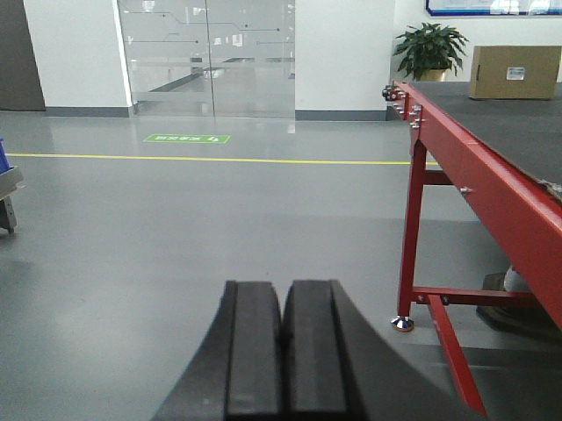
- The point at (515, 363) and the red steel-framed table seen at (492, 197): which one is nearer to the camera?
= red steel-framed table seen at (492, 197)
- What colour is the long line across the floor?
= The long line across the floor is yellow.
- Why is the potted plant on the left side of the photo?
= It's actually on the right side.
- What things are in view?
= A table, a box, a potted plant, a glass partition, floor markings and gripper fingers.
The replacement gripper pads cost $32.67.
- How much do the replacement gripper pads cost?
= $32.67
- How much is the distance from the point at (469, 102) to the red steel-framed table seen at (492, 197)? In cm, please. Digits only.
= 68.4
